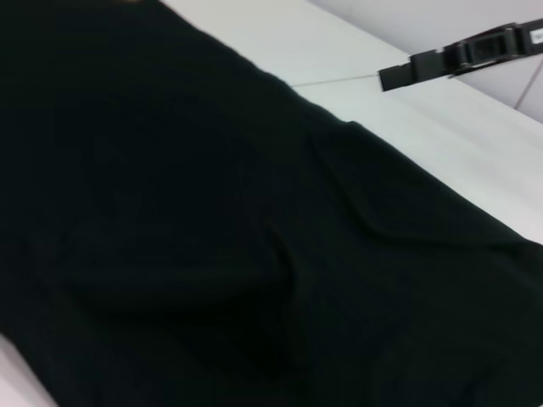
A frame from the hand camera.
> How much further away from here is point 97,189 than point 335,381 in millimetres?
75 mm
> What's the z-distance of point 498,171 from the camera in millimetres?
653 mm
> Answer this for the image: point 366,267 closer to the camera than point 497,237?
yes
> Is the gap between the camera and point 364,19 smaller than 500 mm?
no
